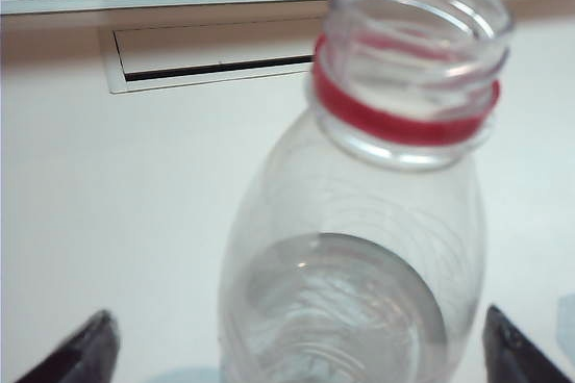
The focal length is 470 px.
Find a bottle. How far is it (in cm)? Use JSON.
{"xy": [352, 269], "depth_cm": 30.5}
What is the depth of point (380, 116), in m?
0.44
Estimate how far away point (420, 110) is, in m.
0.46
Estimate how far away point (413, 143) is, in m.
0.42
